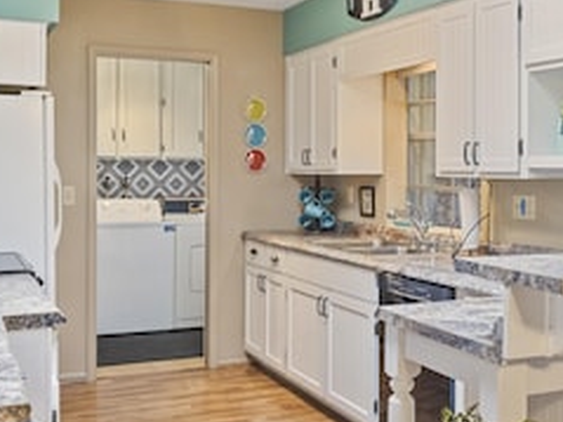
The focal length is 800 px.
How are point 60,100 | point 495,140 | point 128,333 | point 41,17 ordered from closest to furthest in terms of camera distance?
point 495,140 < point 41,17 < point 60,100 < point 128,333

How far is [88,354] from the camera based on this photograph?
4.97 metres

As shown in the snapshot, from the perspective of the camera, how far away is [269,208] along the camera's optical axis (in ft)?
17.8

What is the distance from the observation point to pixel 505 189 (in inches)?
148

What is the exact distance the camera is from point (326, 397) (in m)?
4.17

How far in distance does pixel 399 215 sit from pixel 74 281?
199cm

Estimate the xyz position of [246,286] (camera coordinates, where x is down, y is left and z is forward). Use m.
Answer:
(0.49, 0.22, 5.34)

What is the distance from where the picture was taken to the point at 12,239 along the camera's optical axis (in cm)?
369

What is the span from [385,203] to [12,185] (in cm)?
216

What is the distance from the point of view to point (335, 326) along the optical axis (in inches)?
160

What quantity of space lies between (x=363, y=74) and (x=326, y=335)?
1.46 m

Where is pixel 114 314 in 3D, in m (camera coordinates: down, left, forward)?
(0.78, 1.26, 6.25)

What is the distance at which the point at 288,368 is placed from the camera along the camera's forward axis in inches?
183

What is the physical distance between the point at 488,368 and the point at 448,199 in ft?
7.83

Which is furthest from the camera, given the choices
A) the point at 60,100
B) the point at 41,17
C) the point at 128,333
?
the point at 128,333

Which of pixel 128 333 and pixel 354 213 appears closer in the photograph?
pixel 354 213

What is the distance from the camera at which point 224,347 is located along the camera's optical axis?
5.35m

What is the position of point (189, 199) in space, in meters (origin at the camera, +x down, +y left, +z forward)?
(-0.11, 0.79, 7.10)

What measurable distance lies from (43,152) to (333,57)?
1.84 metres

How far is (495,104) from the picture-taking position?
10.9 ft

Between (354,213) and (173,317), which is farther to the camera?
(173,317)

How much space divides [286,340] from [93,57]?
2.07 meters
